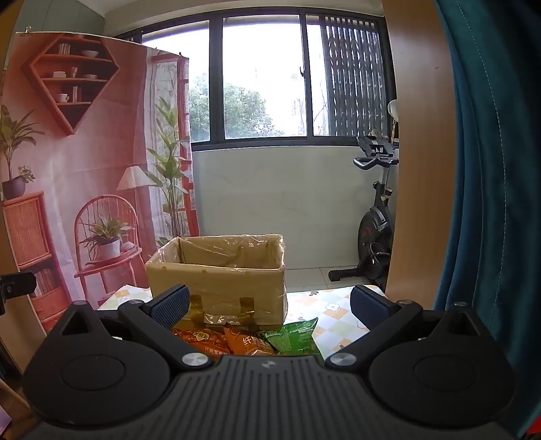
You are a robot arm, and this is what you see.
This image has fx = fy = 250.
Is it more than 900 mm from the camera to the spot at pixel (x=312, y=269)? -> Yep.
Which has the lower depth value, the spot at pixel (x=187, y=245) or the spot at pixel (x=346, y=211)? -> The spot at pixel (x=187, y=245).
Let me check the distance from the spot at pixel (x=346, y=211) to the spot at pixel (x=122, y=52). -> 1921 mm.
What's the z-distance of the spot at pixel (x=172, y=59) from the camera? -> 1359 mm.
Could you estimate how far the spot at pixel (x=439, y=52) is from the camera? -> 376 mm.
